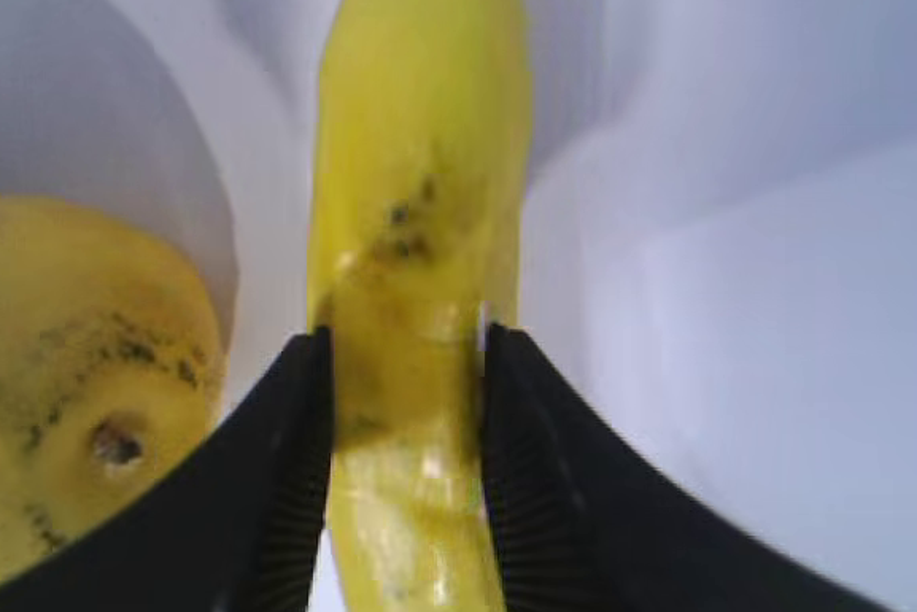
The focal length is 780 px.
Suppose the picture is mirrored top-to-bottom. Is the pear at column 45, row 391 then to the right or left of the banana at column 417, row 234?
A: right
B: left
B
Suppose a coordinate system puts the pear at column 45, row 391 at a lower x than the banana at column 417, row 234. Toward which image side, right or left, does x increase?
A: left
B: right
B
